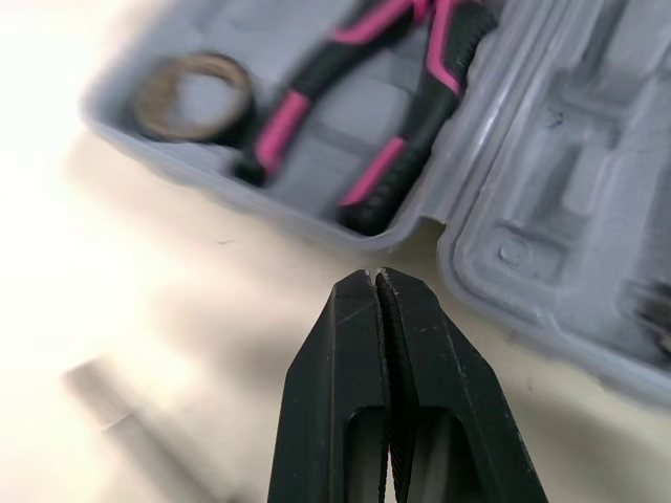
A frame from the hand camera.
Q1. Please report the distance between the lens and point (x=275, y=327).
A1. 12.7 centimeters

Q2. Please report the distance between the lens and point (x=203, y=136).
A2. 14.1 centimeters

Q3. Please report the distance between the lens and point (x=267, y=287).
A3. 13.2 centimeters

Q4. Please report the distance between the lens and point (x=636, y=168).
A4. 13.2 centimeters

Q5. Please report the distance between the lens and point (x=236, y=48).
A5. 16.0 centimeters

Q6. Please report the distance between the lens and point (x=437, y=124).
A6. 13.0 centimeters

